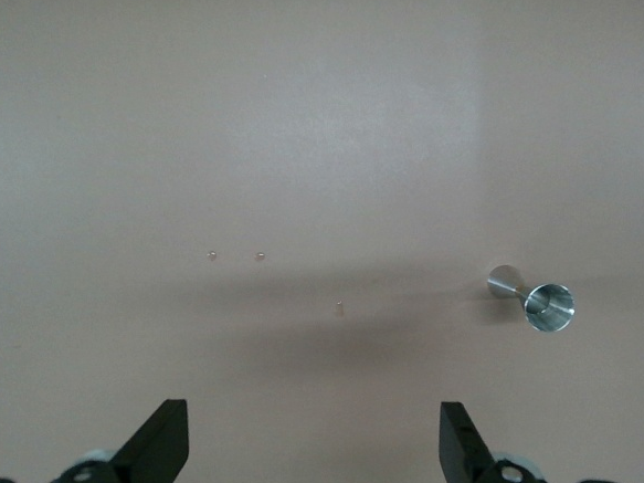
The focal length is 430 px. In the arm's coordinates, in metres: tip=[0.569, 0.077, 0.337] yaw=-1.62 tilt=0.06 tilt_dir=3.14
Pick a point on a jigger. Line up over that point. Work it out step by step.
Jigger: at (546, 303)
Where the gripper would land: (333, 255)
Error right in the picture ≈ 0.220 m
Error up in the picture ≈ -0.041 m
Picture right, in the arm's axes = (cos(yaw), sin(yaw)) = (cos(-1.62), sin(-1.62)) = (-0.049, -0.999)
Picture up, in the arm's axes = (-sin(yaw), cos(yaw)) = (0.999, -0.049)
Move = error right × picture right + error up × picture up = 0.220 × (-0.049, -0.999) + (-0.041) × (0.999, -0.049) = (-0.052, -0.218) m
Goal = tip + move = (0.569, 0.077) + (-0.052, -0.218) = (0.517, -0.141) m
Length of the move = √((-0.052)² + (-0.218)²) = 0.224 m
Lined up before the move (within 0.02 m)? 0.224 ≥ 0.02, so no
